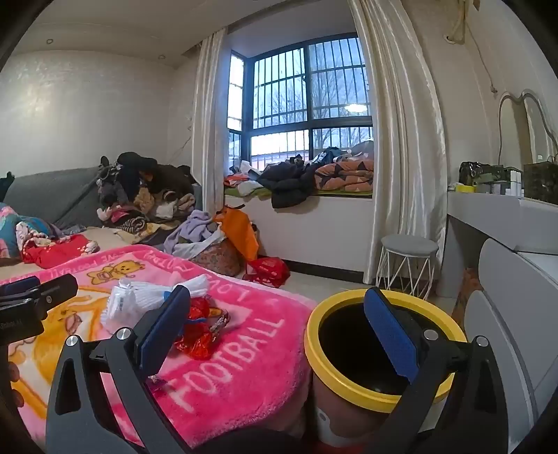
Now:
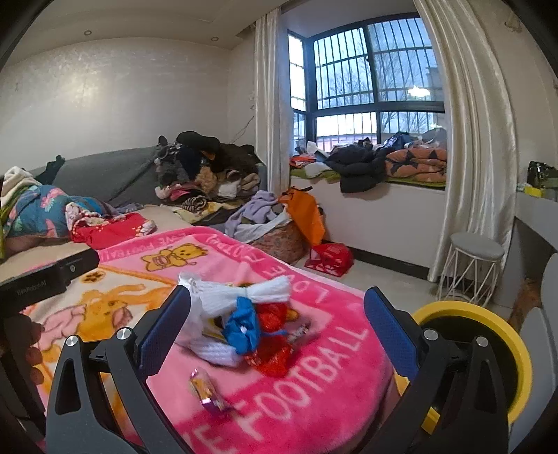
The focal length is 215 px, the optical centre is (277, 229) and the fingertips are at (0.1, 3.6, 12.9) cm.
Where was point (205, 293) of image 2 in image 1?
[139, 291]
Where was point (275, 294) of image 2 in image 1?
[196, 289]
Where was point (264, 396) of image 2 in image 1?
[191, 374]
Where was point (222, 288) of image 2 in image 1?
[152, 287]
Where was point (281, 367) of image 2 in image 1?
[204, 350]
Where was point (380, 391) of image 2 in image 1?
[299, 370]
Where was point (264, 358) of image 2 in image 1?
[190, 343]
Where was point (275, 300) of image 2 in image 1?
[196, 294]
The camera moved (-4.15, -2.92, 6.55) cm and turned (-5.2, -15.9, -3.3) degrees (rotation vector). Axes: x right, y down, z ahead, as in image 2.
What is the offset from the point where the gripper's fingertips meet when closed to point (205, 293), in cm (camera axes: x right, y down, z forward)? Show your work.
Match in image 1: (139, 291)
Lens distortion: too large to triangulate
Depth by eye ≈ 28.1 cm
Right of the camera ≈ -10.2 cm
Down from the camera ≈ 9.1 cm
Offset = (right, down, depth) − fingertips = (-10.2, 9.1, 28.1) − (0.1, 3.6, 12.9) = (-10.3, 5.5, 15.2) cm
Between the fingers? no
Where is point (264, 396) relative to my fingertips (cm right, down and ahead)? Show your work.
Match in image 1: (191, 374)
Lens distortion: too large to triangulate
Depth by eye ≈ 19.5 cm
Right of the camera ≈ -1.6 cm
Down from the camera ≈ 19.5 cm
Offset = (right, down, depth) − fingertips = (-1.6, 19.5, 19.5) − (0.1, 3.6, 12.9) = (-1.7, 15.9, 6.6) cm
Between the fingers? no
